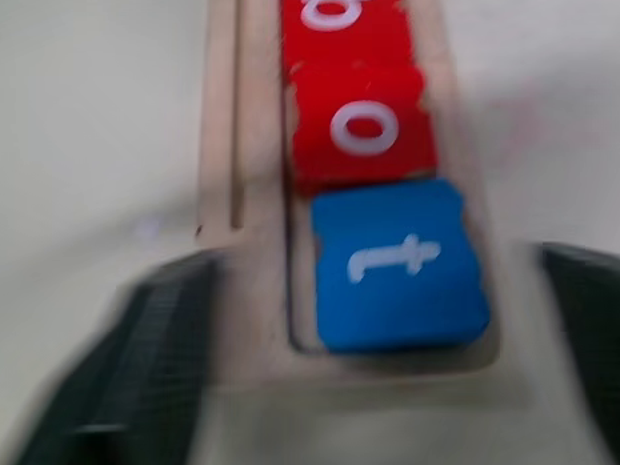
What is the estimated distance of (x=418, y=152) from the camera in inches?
4.27

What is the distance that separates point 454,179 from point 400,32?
38 millimetres

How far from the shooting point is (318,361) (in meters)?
0.098

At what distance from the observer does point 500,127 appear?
12.3 cm

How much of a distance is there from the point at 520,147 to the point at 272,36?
66mm

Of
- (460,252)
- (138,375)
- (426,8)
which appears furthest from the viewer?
(426,8)

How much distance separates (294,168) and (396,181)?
2.2 cm

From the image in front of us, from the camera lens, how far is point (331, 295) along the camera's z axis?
96mm

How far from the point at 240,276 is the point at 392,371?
0.034 m

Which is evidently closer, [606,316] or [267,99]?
[606,316]

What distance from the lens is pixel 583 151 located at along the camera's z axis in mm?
123

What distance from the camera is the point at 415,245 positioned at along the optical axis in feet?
0.318

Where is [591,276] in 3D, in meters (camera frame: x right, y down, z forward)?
(0.044, 0.007, 0.081)

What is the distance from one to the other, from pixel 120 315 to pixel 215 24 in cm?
8.8

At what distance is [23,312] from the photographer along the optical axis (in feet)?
0.345

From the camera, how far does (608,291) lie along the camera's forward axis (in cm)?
7.7

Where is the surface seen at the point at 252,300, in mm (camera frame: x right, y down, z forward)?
(-11, 13, 102)

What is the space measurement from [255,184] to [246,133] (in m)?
0.013

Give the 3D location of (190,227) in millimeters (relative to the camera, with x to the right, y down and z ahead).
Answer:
(-25, -1, 111)

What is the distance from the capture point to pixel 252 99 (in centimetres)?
12.3

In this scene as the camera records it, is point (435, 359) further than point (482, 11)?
No

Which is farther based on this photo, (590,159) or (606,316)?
(590,159)

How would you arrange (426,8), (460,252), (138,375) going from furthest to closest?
(426,8), (460,252), (138,375)
